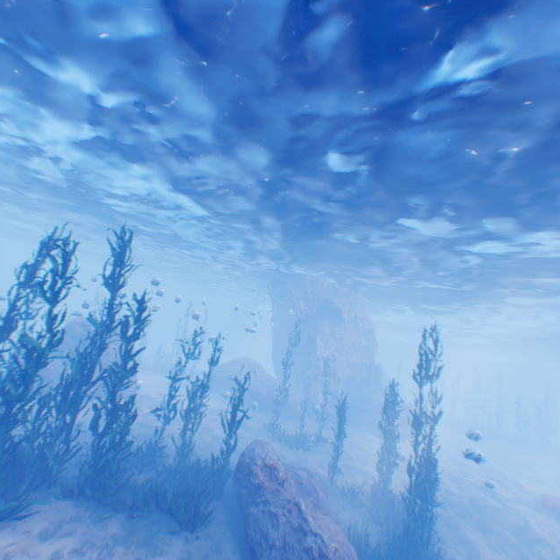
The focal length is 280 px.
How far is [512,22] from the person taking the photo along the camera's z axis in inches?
227

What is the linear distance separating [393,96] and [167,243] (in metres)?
24.0

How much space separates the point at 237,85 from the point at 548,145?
30.5 feet

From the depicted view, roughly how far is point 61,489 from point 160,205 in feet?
49.9

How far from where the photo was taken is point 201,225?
20.7 metres

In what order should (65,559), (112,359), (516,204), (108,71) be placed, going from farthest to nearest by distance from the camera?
(112,359) > (516,204) > (108,71) > (65,559)

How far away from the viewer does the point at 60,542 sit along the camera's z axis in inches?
266

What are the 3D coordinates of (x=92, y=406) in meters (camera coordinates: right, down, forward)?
(-10.73, 7.23, 16.21)

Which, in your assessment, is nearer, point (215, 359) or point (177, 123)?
point (177, 123)

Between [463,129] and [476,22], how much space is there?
298 centimetres

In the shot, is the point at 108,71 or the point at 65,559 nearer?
the point at 65,559

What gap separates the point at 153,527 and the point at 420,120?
1394 cm

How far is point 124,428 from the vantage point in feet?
28.7

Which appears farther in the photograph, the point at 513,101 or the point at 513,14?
the point at 513,101

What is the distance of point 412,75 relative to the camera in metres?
7.17

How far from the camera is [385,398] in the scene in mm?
13661

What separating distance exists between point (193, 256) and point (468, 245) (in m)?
24.6

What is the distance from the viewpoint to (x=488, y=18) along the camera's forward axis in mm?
5763

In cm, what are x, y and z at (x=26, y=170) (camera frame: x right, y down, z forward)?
(-1582, -684, 1776)

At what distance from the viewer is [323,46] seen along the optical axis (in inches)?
274

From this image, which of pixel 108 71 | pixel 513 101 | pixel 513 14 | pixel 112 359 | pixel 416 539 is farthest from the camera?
pixel 112 359

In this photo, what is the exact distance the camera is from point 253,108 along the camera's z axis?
30.3 feet

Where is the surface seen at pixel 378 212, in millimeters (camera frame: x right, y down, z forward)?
(4806, -3281, 13924)
